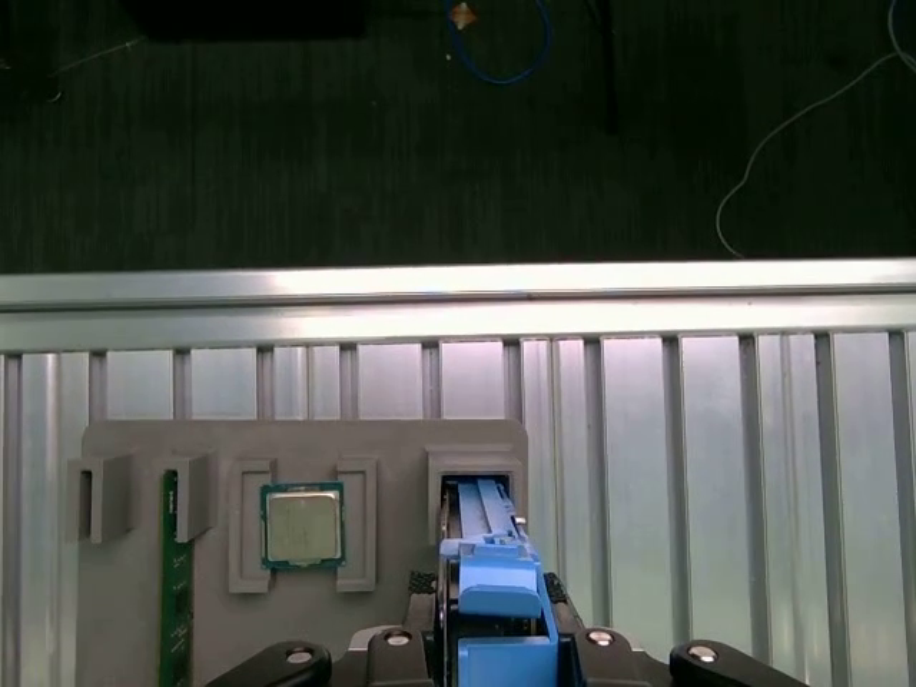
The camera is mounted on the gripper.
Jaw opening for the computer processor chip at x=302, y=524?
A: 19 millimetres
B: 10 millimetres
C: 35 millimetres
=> C: 35 millimetres
